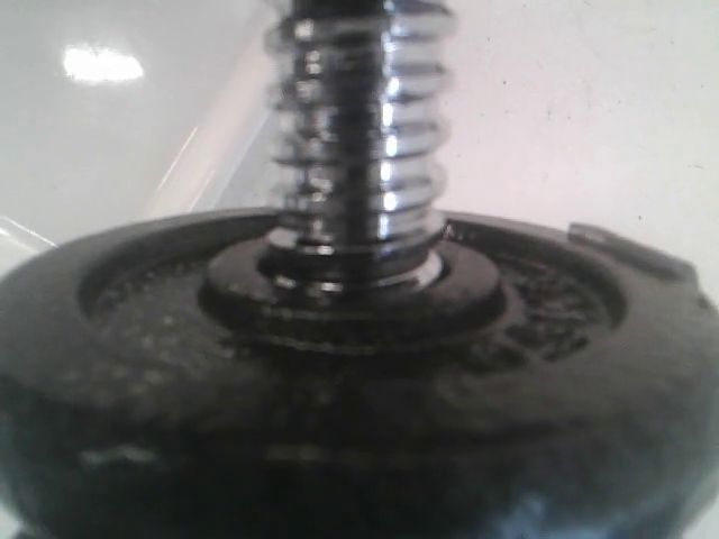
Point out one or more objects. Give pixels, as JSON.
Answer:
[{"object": "disc", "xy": [337, 371]}]

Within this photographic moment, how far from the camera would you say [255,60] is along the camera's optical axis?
20.9 centimetres

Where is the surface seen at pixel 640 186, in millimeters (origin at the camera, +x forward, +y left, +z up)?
(218, -110, 23)

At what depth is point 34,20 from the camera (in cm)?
20.4

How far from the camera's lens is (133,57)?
0.205m

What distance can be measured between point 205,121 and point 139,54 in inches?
1.38

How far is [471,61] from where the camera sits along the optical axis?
22.2cm

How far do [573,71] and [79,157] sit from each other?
19.1 centimetres

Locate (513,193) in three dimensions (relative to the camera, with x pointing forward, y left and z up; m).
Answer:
(0.212, -0.060, 0.020)

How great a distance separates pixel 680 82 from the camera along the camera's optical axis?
0.230 metres

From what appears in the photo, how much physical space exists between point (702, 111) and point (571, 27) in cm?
6.4

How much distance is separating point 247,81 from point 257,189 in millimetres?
42

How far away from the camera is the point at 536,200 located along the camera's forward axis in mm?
212

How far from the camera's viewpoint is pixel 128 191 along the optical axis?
0.195 m

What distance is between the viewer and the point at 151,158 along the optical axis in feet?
0.651
